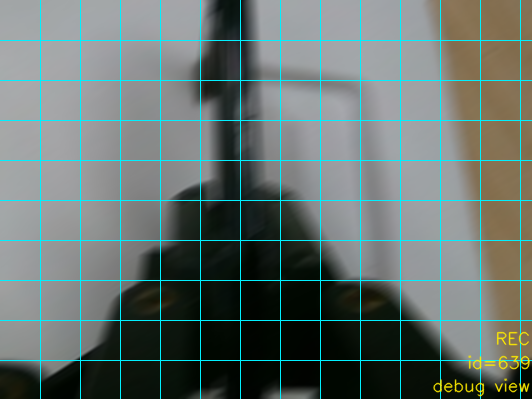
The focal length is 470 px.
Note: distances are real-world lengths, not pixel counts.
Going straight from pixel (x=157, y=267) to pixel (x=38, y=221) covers 7.3 cm.
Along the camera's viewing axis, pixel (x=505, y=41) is 25.0 cm out.
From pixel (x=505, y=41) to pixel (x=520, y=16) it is 2.1 cm.
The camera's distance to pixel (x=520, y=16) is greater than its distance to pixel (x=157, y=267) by 17.4 cm.
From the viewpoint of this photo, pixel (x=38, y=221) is 13.7 cm away.
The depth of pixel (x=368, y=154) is 19.5 cm.
